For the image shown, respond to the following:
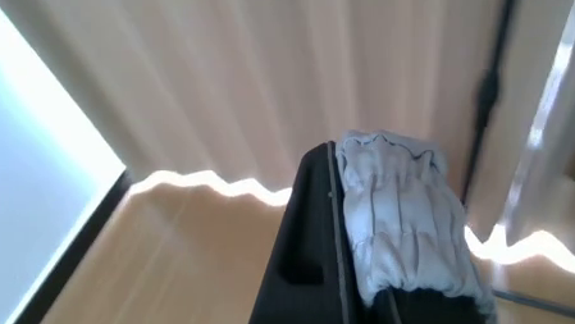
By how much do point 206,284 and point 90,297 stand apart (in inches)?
16.44

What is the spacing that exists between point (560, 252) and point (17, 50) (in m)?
1.655

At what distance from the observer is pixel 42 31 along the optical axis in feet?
3.977

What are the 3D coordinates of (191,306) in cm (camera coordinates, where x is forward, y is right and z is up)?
(129.9, -29.9, -45.2)

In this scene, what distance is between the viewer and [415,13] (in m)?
0.760

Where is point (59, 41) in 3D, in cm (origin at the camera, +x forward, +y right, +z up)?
(123.0, -65.0, 34.4)

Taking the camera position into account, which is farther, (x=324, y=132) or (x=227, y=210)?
(x=227, y=210)

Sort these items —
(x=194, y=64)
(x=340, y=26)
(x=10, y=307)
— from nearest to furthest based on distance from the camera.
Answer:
(x=340, y=26) < (x=194, y=64) < (x=10, y=307)

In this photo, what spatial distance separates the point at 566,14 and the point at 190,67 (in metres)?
0.832

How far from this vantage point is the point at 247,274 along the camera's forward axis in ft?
4.334

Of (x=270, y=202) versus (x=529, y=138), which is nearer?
(x=529, y=138)

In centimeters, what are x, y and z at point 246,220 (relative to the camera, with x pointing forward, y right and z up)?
(145.2, -14.2, -20.5)

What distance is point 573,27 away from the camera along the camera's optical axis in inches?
25.66

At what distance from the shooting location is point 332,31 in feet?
2.790

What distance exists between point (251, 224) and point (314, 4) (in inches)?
32.75

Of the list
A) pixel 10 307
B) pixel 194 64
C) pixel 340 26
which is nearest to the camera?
pixel 340 26

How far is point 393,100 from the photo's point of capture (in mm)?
944

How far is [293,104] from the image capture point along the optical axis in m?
1.067

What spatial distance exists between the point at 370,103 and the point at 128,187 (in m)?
1.116

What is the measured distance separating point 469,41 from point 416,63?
0.112 metres

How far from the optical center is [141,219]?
156.9cm

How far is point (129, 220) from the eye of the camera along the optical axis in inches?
62.13

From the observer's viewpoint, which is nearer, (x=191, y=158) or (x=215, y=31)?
(x=215, y=31)
